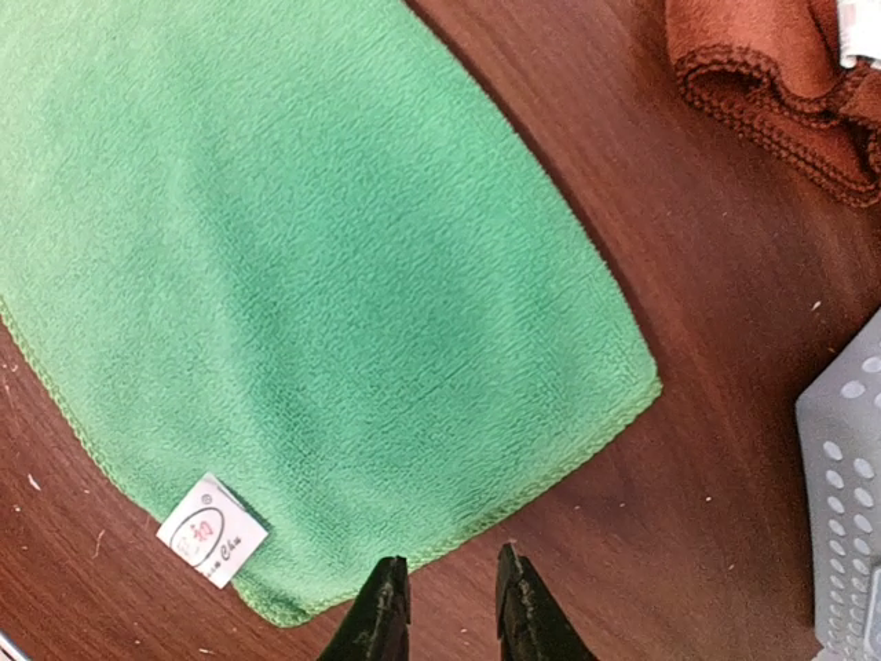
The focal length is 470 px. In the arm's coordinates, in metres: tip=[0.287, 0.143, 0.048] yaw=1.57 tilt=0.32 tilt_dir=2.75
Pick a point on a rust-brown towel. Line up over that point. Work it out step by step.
Rust-brown towel: at (753, 61)
Spot straight below the gripper: (437, 498)
Offset right in the picture ≈ 0.087 m
Offset up in the picture ≈ 0.125 m
Picture right, in the arm's axes = (cos(yaw), sin(yaw)) = (cos(1.57), sin(1.57)) = (0.001, 1.000)
Picture up, in the arm's axes = (-sin(yaw), cos(yaw)) = (-1.000, 0.001)
Move = offset right * picture right + offset up * picture up = 0.087 * (0.001, 1.000) + 0.125 * (-1.000, 0.001) = (-0.125, 0.087) m
Target = tip + move = (0.287, 0.143) + (-0.125, 0.087) = (0.162, 0.230) m
Distance to move = sqrt((-0.125)^2 + 0.087^2) = 0.152 m
Lined up before the move (within 0.02 m)? 0.152 >= 0.02, so no
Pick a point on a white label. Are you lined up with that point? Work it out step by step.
White label: at (209, 529)
Spot straight below the gripper: (437, 498)
Offset right in the picture ≈ -0.072 m
Offset up in the picture ≈ -0.011 m
Picture right, in the arm's axes = (cos(yaw), sin(yaw)) = (cos(1.57), sin(1.57)) = (0.001, 1.000)
Picture up, in the arm's axes = (-sin(yaw), cos(yaw)) = (-1.000, 0.001)
Move = offset right * picture right + offset up * picture up = -0.072 * (0.001, 1.000) + (-0.011) * (-1.000, 0.001) = (0.011, -0.072) m
Target = tip + move = (0.287, 0.143) + (0.011, -0.072) = (0.298, 0.071) m
Distance to move = sqrt(0.011^2 + (-0.072)^2) = 0.073 m
Lined up (within 0.02 m)? 0.073 >= 0.02, so no
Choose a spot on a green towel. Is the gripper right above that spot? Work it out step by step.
Green towel: at (298, 276)
Spot straight below the gripper: (437, 498)
Offset right in the picture ≈ -0.035 m
Offset up in the picture ≈ 0.065 m
Picture right, in the arm's axes = (cos(yaw), sin(yaw)) = (cos(1.57), sin(1.57)) = (0.001, 1.000)
Picture up, in the arm's axes = (-sin(yaw), cos(yaw)) = (-1.000, 0.001)
Move = offset right * picture right + offset up * picture up = -0.035 * (0.001, 1.000) + 0.065 * (-1.000, 0.001) = (-0.065, -0.035) m
Target = tip + move = (0.287, 0.143) + (-0.065, -0.035) = (0.222, 0.108) m
Distance to move = sqrt((-0.065)^2 + (-0.035)^2) = 0.074 m
Lined up (within 0.02 m)? 0.074 >= 0.02, so no
